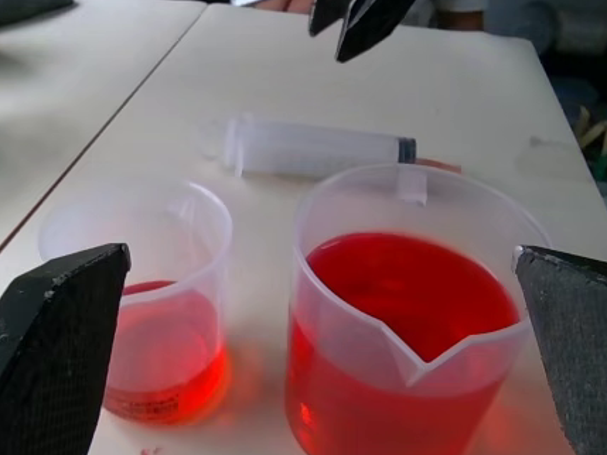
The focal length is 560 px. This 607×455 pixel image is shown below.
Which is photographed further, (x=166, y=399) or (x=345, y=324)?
(x=166, y=399)

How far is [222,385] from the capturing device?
0.26 metres

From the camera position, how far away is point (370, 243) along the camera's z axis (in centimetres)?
24.3

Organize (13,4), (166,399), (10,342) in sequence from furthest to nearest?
1. (13,4)
2. (166,399)
3. (10,342)

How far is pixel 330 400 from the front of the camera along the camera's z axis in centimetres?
19.9

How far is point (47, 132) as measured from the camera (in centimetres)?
41.7

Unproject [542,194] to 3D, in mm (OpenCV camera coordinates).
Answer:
(171, -24, 409)

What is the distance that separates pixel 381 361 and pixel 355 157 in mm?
233

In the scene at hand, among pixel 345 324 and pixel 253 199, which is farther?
pixel 253 199

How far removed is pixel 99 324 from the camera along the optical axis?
8.4 centimetres

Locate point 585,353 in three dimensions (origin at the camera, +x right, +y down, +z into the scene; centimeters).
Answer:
(4.0, 1.8, 8.2)

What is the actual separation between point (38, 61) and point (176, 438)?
1.384 feet

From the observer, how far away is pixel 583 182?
0.42m

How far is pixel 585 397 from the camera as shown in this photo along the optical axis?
8.1cm

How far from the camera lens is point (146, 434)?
0.774 feet

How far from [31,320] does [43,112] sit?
0.43 m

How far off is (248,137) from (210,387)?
0.20 m

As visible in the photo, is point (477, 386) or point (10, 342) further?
point (477, 386)

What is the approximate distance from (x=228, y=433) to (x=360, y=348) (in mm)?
97

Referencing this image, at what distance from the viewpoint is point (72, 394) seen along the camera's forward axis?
72 millimetres

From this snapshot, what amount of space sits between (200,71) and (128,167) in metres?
0.17

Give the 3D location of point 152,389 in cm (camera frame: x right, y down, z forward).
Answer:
(-6.2, 6.6, 22.4)

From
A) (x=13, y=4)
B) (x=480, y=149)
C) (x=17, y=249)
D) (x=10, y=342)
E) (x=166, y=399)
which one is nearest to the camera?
(x=10, y=342)
